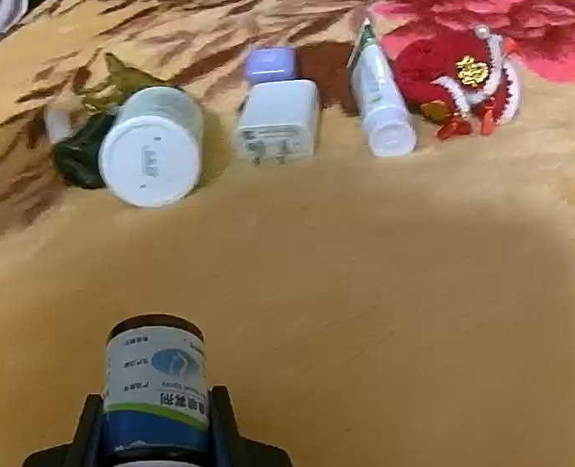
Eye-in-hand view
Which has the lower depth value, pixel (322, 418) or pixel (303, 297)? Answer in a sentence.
Pixel (322, 418) is nearer.
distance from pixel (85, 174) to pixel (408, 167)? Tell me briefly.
Straight line: 166 mm.
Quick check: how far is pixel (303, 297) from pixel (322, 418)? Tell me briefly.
Approximately 41 mm.
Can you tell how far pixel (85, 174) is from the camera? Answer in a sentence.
Pixel (85, 174) sits about 262 mm away.
